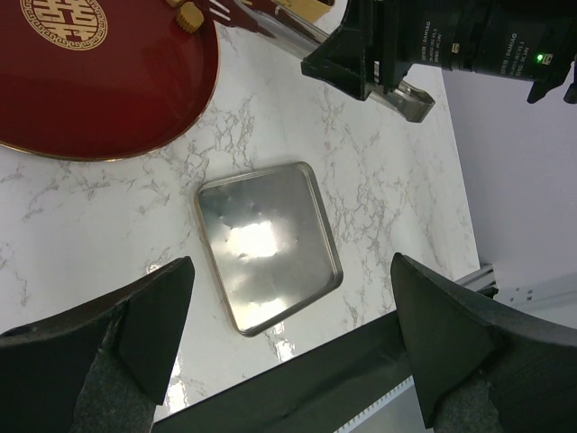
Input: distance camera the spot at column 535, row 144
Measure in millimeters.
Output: It's roughly 748 mm from the lens.
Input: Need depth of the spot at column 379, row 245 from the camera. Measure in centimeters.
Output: Looks like 58.9 cm.
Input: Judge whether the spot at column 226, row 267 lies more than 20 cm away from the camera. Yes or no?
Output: Yes
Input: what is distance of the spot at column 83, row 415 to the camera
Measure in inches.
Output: The depth is 3.0 in.
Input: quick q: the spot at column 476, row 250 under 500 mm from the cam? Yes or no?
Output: No
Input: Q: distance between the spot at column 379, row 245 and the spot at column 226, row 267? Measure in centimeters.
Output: Straight line: 28.5 cm.
